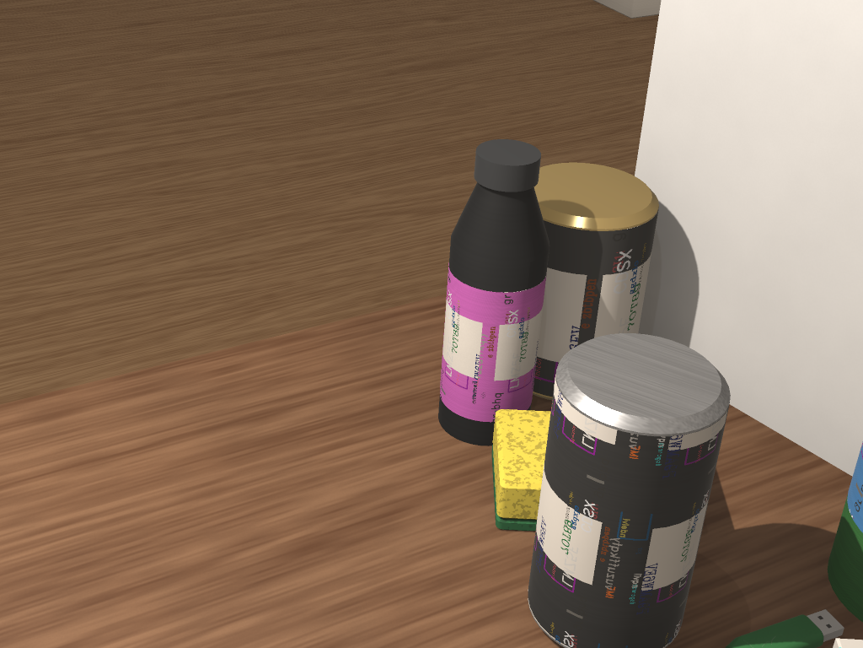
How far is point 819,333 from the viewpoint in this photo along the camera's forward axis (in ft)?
2.028

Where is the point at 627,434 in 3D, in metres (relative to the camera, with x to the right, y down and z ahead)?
(0.070, 0.040, 0.451)

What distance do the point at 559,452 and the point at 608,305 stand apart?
0.174m

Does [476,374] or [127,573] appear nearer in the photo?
[127,573]

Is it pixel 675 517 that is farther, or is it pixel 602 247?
pixel 602 247

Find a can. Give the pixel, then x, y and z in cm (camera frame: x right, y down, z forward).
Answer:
(624, 490), at (7.1, 6.1, 46.3)

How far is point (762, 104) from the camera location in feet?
1.979

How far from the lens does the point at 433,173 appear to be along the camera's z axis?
2562 millimetres

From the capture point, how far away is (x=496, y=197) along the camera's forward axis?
57.4 centimetres

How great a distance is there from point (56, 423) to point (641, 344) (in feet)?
1.005

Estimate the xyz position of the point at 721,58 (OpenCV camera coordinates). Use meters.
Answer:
(0.142, -0.130, 0.613)

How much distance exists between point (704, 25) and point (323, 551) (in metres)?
0.312

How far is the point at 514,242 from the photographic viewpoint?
57.8cm

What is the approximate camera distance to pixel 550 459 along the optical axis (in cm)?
48.7

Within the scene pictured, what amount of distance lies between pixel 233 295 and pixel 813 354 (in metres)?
1.566

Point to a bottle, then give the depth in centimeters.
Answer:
(494, 294), 58.8 centimeters

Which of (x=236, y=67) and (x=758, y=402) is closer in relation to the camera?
(x=758, y=402)

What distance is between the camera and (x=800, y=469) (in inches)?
24.87

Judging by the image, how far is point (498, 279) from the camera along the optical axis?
1.916 ft
